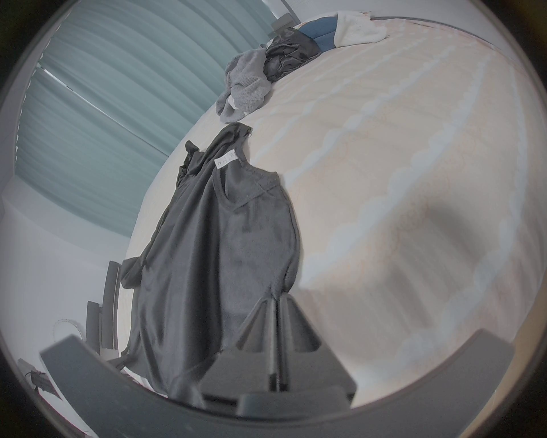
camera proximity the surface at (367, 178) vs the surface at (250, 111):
the surface at (367, 178)
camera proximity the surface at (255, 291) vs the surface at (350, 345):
the surface at (350, 345)
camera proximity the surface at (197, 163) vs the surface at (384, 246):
the surface at (384, 246)
